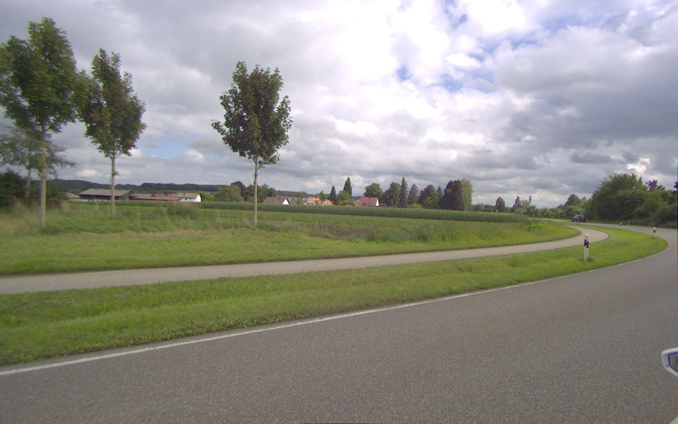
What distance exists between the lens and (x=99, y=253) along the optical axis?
1011cm

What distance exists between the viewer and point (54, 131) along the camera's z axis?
1190cm

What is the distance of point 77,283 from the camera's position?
290 inches

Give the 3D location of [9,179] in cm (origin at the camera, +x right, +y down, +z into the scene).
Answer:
(-1945, -197, 2037)

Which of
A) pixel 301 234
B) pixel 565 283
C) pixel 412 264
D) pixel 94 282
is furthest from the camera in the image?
pixel 301 234

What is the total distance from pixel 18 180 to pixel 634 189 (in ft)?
328

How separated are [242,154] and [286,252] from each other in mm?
5602

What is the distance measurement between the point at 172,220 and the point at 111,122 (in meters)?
5.69

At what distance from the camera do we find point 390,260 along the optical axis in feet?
39.1

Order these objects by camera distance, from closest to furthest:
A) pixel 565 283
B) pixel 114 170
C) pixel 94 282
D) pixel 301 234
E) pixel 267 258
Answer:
pixel 94 282 < pixel 565 283 < pixel 267 258 < pixel 301 234 < pixel 114 170

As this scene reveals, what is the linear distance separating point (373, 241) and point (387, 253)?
8.08 ft

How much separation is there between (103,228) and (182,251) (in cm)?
408

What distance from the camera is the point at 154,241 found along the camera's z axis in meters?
11.9

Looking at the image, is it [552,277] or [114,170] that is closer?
[552,277]

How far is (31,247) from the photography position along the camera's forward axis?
9.94 metres

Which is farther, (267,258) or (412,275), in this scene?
(267,258)

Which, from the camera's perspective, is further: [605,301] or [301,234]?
[301,234]

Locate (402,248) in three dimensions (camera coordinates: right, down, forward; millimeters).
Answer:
(2676, 1440, 15350)

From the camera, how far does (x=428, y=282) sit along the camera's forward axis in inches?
304

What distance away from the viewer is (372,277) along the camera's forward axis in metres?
8.94

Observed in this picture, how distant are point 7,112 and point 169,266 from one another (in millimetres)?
7660

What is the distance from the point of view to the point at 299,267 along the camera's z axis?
33.2 feet

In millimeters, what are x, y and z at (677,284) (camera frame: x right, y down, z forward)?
(7795, 1564, 8070)
